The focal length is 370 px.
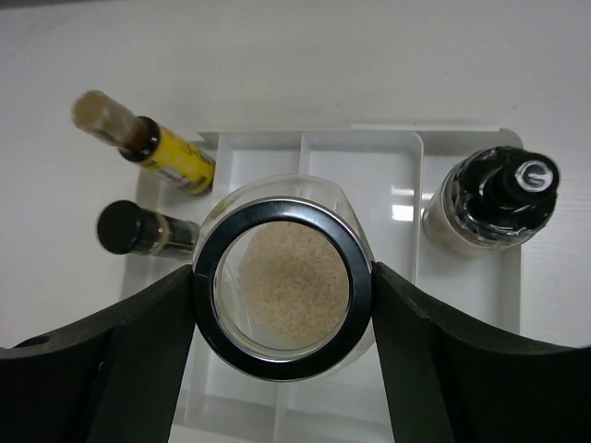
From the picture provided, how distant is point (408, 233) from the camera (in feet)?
1.057

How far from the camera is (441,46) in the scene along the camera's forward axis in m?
0.348

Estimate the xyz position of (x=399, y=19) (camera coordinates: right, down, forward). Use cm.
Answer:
(10.2, -20.4, 36.2)

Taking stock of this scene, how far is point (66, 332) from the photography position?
81 mm

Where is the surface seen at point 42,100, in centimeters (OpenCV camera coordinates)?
(-31.1, -15.1, 44.0)

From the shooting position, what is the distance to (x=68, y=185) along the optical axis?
411 millimetres

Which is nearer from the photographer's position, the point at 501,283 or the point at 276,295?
the point at 276,295

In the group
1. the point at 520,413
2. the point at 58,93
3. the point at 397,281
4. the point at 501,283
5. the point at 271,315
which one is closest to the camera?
the point at 520,413

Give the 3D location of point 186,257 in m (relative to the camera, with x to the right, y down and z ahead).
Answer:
(-0.106, 0.032, 0.347)

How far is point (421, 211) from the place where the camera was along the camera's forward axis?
32.1cm

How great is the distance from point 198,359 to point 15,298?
0.235 meters

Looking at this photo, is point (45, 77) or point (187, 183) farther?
point (45, 77)

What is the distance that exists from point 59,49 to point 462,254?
1.690 feet

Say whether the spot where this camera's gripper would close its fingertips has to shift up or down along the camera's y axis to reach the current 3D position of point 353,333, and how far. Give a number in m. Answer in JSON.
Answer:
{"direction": "down", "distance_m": 0.021}

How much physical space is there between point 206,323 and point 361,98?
28.9 centimetres

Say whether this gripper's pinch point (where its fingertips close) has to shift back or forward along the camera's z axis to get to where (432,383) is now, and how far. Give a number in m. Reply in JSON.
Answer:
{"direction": "back", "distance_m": 0.070}

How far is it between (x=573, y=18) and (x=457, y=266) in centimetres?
24.9

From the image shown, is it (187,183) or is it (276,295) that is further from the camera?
(187,183)

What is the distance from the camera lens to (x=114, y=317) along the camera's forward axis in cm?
9.0

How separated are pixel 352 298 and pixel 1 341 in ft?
1.456

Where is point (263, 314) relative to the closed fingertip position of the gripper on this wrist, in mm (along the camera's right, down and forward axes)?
(-12, 28, 41)

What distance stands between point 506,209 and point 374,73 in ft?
0.703

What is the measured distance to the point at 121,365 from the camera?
83 mm

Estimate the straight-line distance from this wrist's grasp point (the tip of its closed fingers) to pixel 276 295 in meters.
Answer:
0.044

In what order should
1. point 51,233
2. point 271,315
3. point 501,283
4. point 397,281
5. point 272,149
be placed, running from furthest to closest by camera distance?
1. point 51,233
2. point 272,149
3. point 501,283
4. point 271,315
5. point 397,281

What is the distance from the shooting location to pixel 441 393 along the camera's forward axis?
0.075 meters

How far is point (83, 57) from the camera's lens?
0.438m
